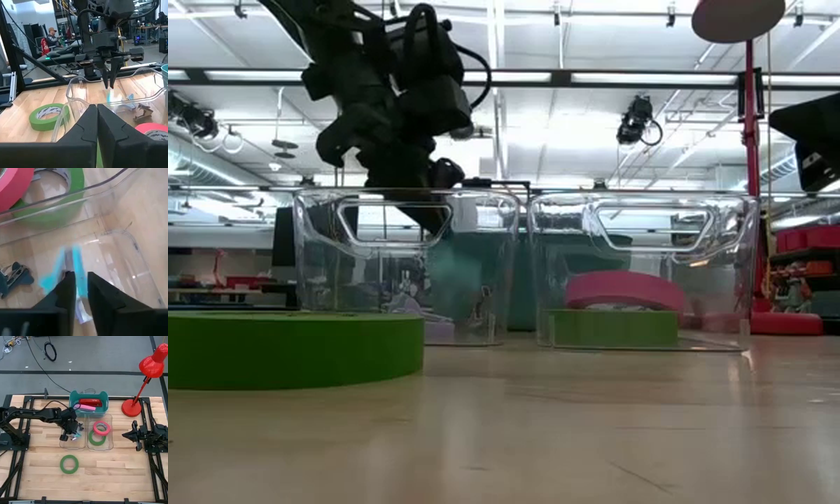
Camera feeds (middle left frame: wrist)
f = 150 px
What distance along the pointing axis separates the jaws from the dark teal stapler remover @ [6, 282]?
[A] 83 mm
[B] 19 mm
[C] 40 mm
[C] 40 mm
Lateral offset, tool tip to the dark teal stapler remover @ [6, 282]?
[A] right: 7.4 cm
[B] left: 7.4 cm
[B] left: 7.4 cm
